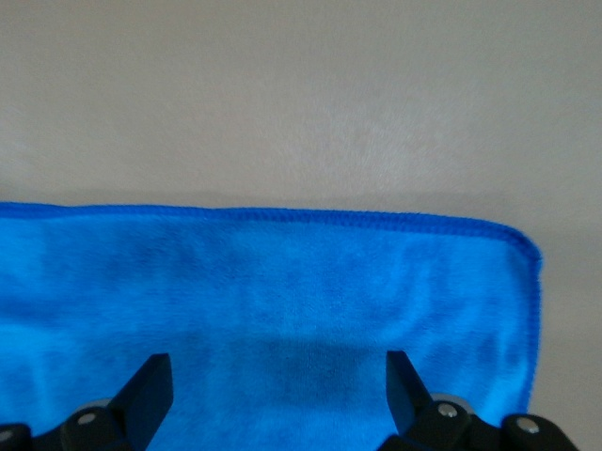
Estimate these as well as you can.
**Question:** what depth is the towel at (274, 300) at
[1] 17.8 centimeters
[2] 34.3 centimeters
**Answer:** [1] 17.8 centimeters

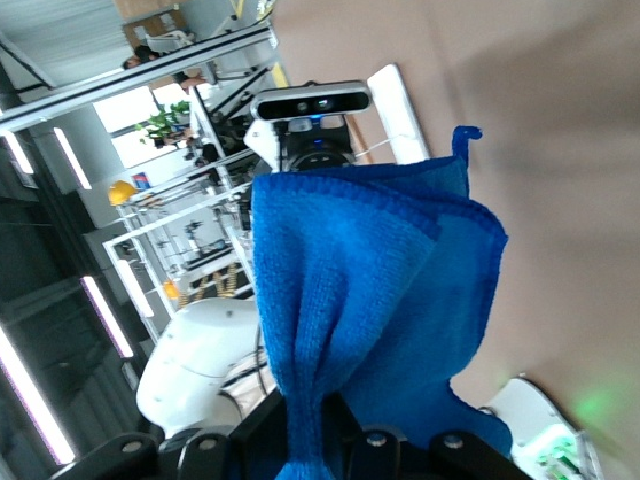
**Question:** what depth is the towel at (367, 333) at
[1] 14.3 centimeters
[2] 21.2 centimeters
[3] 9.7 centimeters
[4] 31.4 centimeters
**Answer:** [1] 14.3 centimeters

